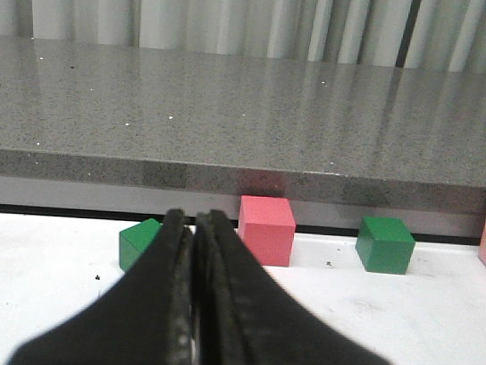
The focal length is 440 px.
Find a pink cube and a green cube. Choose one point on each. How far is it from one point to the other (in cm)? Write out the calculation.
Pink cube: pixel (266, 224), depth ≈ 50.8 cm
Green cube: pixel (385, 242), depth ≈ 51.8 cm
Difference across the image ≈ 14.2 cm
Depth difference = 51.8 − 50.8 = 1.0 cm
Distance = √(difference across the image² + depth difference²) = √(14.2² + 1.0²) = 14.2 cm
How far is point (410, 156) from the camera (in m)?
0.631
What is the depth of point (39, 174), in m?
0.574
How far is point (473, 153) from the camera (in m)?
0.655
